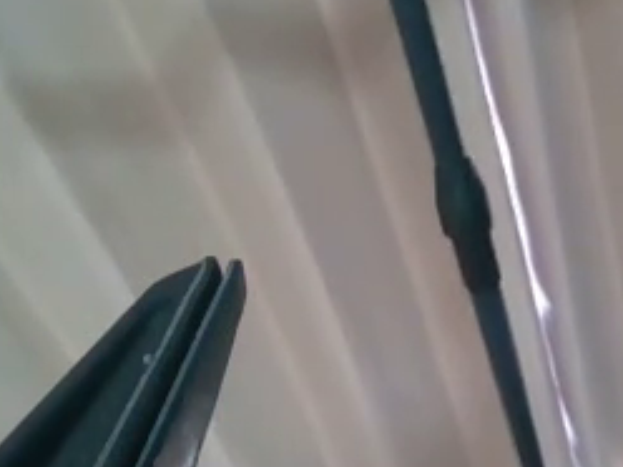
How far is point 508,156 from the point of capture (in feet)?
2.716

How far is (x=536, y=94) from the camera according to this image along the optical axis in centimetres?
77.7

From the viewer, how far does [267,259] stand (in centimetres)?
86.3

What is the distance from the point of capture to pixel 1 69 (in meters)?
0.720

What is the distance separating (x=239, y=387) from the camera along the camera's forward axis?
955mm

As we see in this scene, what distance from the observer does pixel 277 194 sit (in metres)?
0.830

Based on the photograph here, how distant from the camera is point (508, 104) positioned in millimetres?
792
